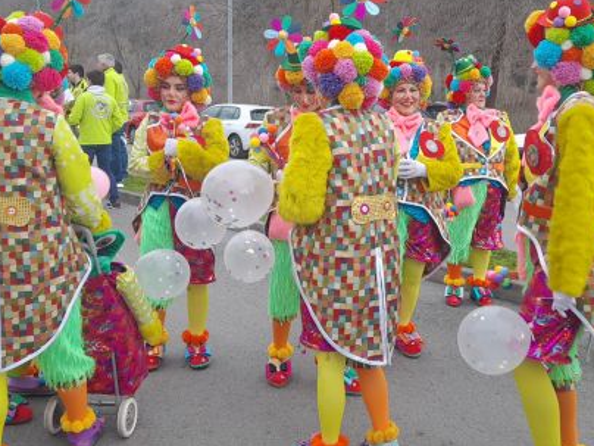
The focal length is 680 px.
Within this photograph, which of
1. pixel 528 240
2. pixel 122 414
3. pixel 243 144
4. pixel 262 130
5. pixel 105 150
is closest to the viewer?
pixel 528 240

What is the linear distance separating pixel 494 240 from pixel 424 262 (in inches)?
58.3

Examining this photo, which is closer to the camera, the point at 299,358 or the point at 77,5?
the point at 77,5

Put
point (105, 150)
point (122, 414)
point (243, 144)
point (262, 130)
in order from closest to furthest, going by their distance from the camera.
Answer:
point (122, 414) → point (262, 130) → point (105, 150) → point (243, 144)

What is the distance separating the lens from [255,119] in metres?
20.6

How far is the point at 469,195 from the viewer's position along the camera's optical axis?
4.56m

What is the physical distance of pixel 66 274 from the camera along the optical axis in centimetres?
303

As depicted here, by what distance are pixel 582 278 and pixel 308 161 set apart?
3.88 feet

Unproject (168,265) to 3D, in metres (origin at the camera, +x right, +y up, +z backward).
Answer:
(-0.69, -0.23, -3.74)

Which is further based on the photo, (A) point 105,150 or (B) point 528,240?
(A) point 105,150

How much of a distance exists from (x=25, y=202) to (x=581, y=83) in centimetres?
231

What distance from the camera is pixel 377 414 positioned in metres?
3.15

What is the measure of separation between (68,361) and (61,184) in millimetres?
792

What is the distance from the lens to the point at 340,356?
3.11 m

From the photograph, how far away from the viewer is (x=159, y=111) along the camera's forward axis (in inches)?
176

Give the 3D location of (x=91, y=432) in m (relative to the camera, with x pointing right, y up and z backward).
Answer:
(-1.00, -1.02, -3.44)

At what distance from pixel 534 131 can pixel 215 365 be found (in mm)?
2685

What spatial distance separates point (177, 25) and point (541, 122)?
33.6 meters

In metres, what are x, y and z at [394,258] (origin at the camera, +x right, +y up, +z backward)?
(0.45, -0.16, -3.11)

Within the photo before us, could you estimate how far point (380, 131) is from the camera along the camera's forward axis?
305 cm

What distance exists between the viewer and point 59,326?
3.02 metres

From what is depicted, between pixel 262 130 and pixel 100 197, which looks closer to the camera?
pixel 100 197

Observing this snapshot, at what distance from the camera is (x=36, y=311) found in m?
2.93
